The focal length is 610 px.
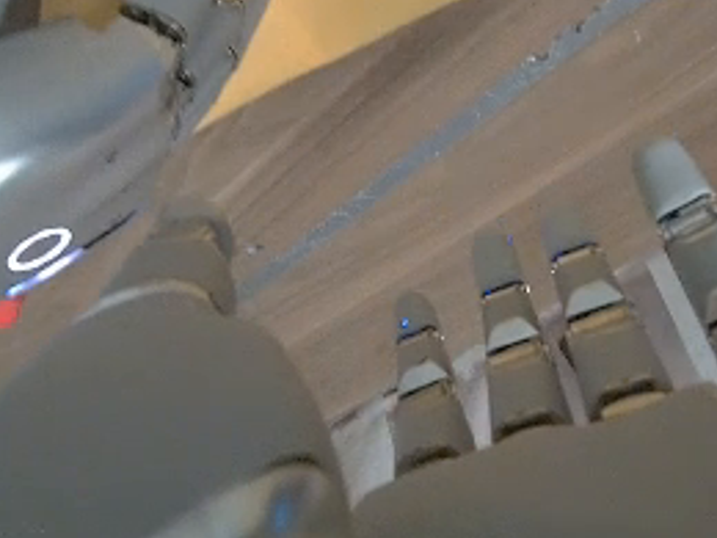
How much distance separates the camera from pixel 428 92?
35.5 cm

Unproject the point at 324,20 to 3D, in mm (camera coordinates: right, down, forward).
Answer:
(-16, -114, 308)

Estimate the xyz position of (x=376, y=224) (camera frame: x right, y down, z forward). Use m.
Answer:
(0.015, -0.030, 0.448)

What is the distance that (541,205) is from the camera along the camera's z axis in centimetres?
45.7

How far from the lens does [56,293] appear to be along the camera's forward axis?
462 millimetres

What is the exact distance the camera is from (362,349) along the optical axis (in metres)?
0.597

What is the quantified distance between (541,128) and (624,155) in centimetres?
7.6

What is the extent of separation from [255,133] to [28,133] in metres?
0.203

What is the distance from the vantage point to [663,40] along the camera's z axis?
1.140 ft

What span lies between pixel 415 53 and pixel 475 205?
14.0cm

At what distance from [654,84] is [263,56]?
0.240 meters

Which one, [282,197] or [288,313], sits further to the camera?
[288,313]

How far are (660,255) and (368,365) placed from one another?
0.965 ft

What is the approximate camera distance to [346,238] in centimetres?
45.7

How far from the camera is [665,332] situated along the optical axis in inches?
19.68

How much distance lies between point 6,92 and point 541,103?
29.7 cm

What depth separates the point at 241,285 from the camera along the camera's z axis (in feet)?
1.591

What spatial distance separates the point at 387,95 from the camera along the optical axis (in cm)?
35.3

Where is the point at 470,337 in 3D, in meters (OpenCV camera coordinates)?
(0.115, 0.064, 0.614)
